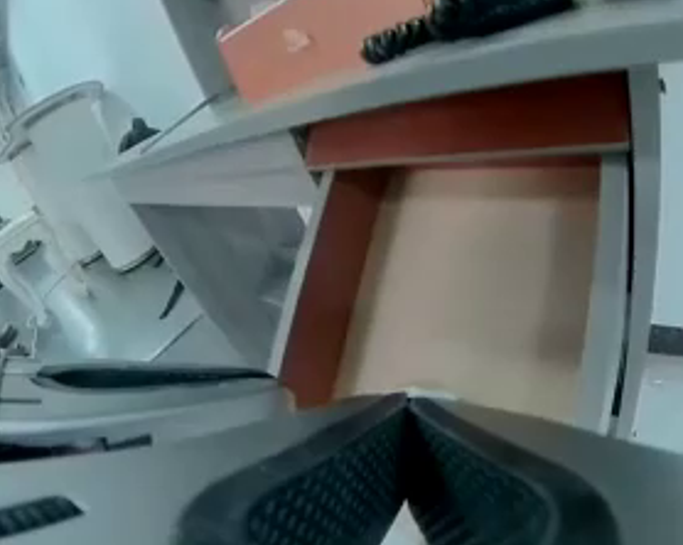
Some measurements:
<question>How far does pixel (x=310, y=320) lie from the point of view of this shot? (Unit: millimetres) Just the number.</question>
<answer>261</answer>
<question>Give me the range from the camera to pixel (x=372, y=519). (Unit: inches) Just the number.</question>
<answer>3.5</answer>
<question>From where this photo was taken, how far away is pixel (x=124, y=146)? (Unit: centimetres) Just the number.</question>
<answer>116.7</answer>
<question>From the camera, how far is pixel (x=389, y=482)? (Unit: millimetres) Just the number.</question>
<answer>95</answer>
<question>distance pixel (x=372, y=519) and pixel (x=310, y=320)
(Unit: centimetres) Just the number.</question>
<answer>17.7</answer>
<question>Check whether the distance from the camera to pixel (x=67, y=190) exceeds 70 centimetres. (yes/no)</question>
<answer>Yes</answer>
